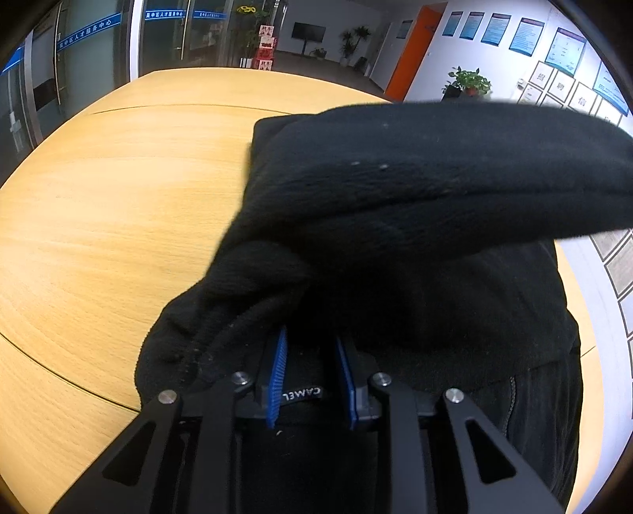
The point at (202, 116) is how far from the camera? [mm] 259 millimetres
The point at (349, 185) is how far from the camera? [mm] 74 millimetres
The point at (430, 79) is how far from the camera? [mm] 2527 millimetres
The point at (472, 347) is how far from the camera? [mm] 141 millimetres
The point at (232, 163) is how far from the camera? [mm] 208 millimetres
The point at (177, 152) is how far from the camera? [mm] 202 millimetres
